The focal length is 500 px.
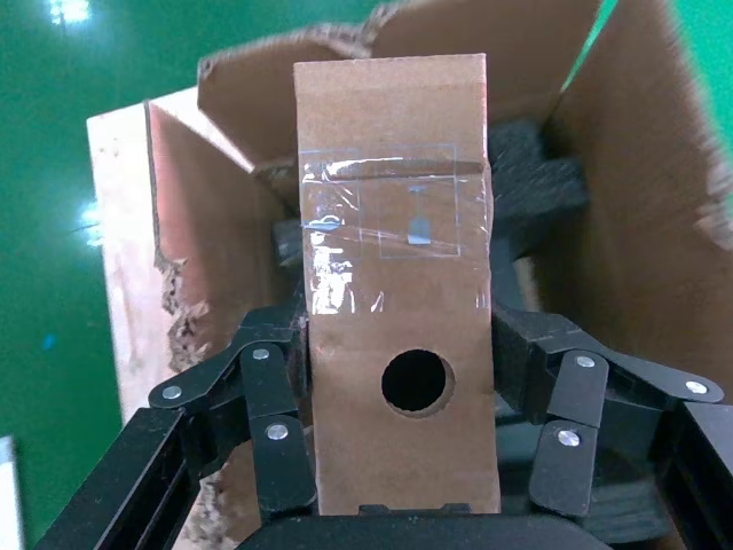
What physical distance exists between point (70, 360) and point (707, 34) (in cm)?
68.8

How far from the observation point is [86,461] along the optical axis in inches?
20.15

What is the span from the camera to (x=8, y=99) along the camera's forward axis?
558 mm

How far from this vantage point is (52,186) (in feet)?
1.776

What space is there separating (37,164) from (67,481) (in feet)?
1.145

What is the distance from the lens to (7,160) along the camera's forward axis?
1.811ft

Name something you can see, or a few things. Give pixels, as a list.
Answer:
- carton [669, 230]
- box [399, 288]

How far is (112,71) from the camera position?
543mm

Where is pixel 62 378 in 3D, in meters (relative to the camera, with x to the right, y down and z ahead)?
(-0.326, 0.111, 0.521)

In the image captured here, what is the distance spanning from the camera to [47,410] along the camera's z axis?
52.1 cm

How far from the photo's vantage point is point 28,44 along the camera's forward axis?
561 millimetres

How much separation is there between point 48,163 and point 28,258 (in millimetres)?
108

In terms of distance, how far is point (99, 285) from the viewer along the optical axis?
524 mm

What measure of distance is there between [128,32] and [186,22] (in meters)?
0.068

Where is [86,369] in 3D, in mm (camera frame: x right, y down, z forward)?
(-298, 101, 519)
